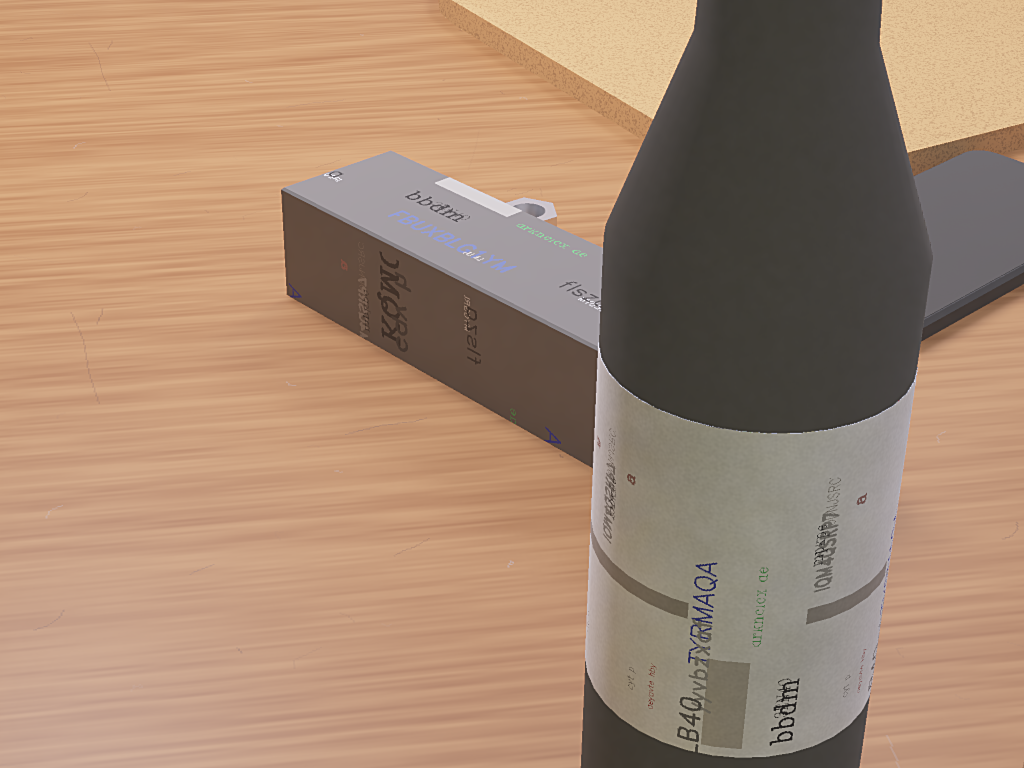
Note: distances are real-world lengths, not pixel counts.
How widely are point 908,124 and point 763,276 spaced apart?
0.45m

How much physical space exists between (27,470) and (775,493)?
26.4cm

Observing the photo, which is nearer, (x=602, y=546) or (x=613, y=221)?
(x=613, y=221)

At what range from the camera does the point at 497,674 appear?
446 mm

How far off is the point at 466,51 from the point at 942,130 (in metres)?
0.21

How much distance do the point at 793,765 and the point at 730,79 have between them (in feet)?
0.46

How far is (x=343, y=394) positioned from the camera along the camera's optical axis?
21.98 inches

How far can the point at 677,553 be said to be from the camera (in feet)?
1.12

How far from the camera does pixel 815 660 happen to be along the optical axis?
354 millimetres

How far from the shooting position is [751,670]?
1.153ft

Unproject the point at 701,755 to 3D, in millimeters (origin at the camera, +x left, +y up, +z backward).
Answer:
(-37, -73, -364)

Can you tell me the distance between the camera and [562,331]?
20.19 inches

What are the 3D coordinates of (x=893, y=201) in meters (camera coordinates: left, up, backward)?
(-0.066, 0.031, -0.317)

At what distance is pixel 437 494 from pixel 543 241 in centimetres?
9.3

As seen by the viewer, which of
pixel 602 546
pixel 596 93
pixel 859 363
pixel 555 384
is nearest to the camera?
pixel 859 363

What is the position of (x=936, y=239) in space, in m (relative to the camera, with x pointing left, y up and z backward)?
(-0.147, 0.050, -0.638)

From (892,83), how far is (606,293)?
18.77 inches

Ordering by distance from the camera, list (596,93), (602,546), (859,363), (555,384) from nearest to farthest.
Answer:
(859,363)
(602,546)
(555,384)
(596,93)

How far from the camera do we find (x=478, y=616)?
0.47 m

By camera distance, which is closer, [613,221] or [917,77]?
[613,221]

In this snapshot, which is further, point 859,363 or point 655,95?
point 655,95

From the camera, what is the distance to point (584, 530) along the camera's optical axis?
49.8 cm

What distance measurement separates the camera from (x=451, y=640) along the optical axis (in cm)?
45.7
